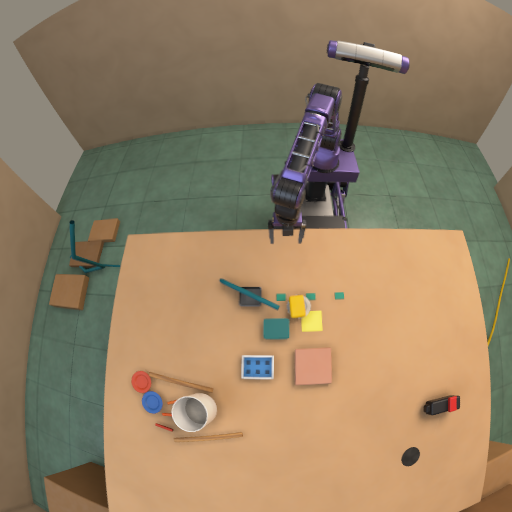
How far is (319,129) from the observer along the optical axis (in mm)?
608

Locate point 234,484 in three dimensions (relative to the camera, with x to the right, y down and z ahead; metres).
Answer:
(-0.083, 0.883, 0.746)

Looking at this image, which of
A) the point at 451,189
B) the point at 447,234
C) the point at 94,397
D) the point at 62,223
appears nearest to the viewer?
the point at 447,234

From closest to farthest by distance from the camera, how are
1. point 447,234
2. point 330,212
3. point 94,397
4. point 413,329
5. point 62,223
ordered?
point 413,329 < point 447,234 < point 330,212 < point 94,397 < point 62,223

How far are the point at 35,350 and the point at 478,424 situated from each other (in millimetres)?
3234

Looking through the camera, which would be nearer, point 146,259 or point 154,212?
point 146,259

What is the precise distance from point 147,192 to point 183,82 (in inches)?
44.92

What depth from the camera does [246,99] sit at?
231.0 cm

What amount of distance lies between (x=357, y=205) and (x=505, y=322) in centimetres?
176.5

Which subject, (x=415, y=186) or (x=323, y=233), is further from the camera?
(x=415, y=186)

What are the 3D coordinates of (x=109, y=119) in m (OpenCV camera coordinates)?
(-1.666, -1.552, 2.393)

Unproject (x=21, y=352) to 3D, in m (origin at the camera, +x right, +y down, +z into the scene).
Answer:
(-2.179, 0.897, 1.638)

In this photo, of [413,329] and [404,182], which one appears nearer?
[413,329]

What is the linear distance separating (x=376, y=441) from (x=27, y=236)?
9.842 feet

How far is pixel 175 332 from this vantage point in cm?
102.2

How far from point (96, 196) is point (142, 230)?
0.84 m

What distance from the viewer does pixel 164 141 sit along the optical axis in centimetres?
261.9

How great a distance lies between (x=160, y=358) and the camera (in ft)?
3.21

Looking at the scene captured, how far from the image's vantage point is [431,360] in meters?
0.88

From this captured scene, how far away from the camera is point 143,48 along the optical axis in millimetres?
1688

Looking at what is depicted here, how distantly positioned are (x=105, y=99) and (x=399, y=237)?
9.697 feet

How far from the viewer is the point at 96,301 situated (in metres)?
1.90

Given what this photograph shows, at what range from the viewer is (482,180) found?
7.004ft
